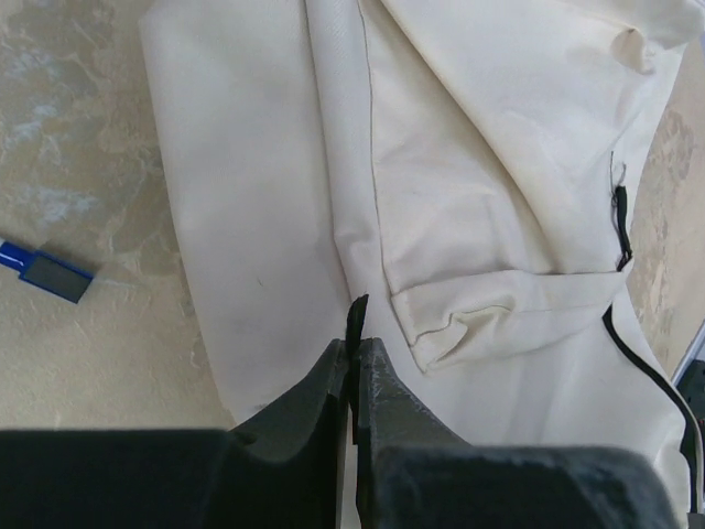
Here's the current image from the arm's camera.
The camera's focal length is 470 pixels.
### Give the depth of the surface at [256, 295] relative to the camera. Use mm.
roughly 191 millimeters

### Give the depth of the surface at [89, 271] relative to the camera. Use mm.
roughly 214 millimeters

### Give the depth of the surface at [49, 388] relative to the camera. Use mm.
roughly 208 millimeters

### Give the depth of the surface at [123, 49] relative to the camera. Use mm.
roughly 216 millimeters

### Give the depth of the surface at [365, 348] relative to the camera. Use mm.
roughly 130 millimeters

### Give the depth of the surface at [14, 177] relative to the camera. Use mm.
roughly 199 millimeters

